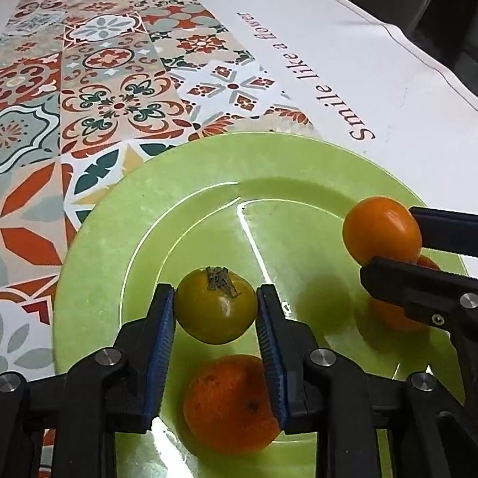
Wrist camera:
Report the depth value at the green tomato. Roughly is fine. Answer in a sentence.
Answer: It's roughly 0.11 meters from the lens.
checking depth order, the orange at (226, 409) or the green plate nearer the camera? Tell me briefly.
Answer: Going with the orange.
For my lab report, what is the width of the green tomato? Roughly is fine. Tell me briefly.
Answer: Roughly 0.03 meters.
